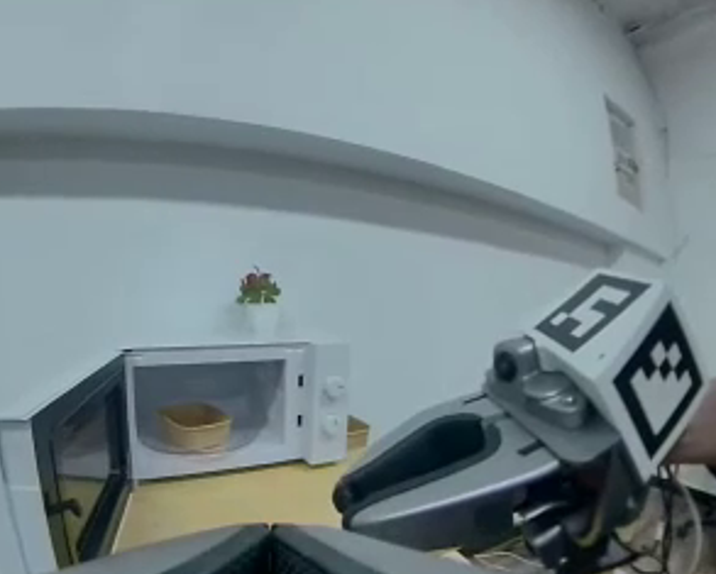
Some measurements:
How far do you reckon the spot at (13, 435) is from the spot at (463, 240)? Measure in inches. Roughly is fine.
55 inches
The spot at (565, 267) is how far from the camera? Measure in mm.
1771 millimetres
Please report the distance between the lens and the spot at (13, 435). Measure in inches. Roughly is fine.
7 inches
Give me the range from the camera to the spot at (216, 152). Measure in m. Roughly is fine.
0.92 metres
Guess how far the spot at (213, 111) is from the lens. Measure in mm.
770 millimetres
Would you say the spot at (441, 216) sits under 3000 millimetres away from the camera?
yes
